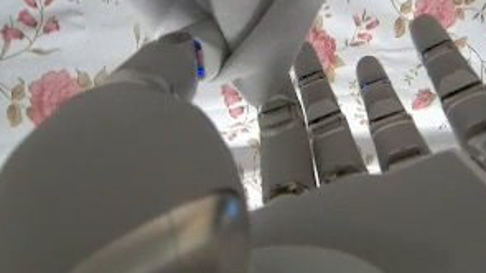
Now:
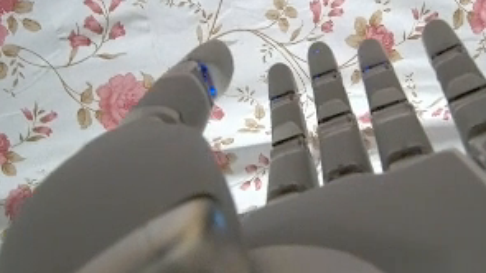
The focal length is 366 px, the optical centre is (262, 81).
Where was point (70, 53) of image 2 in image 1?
[2, 46]
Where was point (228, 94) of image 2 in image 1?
hidden
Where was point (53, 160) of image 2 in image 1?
out of view
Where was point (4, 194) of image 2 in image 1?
out of view
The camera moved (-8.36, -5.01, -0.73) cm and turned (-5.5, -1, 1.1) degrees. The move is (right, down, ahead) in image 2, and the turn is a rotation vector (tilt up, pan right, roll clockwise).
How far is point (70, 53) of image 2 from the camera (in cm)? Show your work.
Same point in image 1: (2, 46)
Lens distortion: small
With the camera's turn undone = (2, 46) rotated by (5.5, 1, -1.1) degrees = (7, 16)
Parallax in x = 7 − 70 = -63 px
Pixels from centre = 7 − 262 = -255 px
Depth = (focal length × move right − pixels from centre × move ahead) ÷ parallax = (366 × (-8.36) − (-255) × (-0.73)) ÷ (-63) = (-3059.76 − 186.15) ÷ (-63) = -3245.91 ÷ (-63) = 51.5 cm
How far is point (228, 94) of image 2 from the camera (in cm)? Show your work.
Same point in image 1: hidden, so can't triangulate
Estimated depth ≈ 56.5 cm
